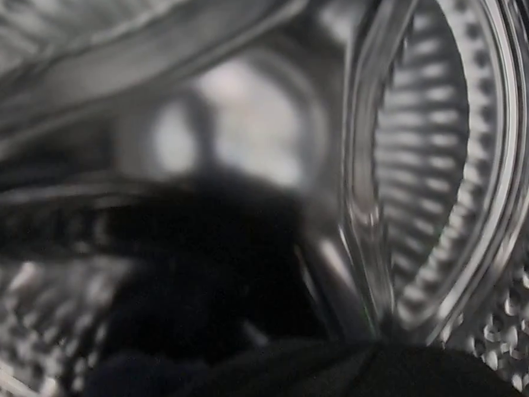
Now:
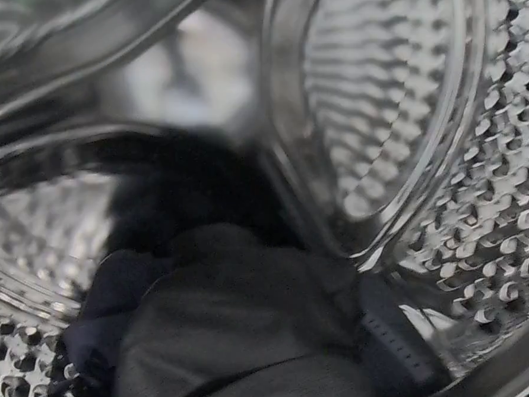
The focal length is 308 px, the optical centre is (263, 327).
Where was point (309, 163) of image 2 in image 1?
[365, 254]
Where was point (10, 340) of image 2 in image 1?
out of view
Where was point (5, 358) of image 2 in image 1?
out of view
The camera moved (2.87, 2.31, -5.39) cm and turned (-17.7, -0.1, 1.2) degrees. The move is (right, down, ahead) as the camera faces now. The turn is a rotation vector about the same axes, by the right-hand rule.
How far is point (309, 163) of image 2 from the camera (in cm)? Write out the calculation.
Same point in image 1: (365, 254)
Lens distortion: too large to triangulate
Depth: about 22.1 cm
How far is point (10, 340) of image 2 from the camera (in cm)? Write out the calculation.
Same point in image 1: out of view, so can't triangulate
Depth: about 22.8 cm
